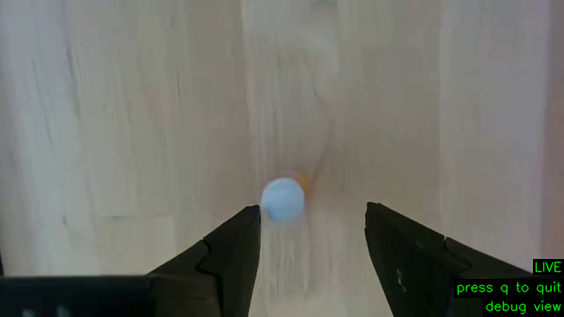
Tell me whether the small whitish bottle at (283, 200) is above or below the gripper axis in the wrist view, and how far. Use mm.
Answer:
up by 3 mm
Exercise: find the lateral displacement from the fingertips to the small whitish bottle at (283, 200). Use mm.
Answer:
left by 11 mm
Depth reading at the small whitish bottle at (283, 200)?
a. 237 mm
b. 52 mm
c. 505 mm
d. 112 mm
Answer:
d. 112 mm
